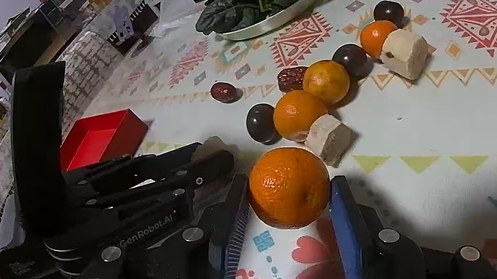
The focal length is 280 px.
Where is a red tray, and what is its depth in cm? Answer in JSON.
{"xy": [97, 136], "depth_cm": 38.2}
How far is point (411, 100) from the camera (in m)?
0.176
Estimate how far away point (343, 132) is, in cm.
16.5
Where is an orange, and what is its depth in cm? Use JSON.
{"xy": [287, 180], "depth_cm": 10.8}
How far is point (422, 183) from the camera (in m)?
0.137
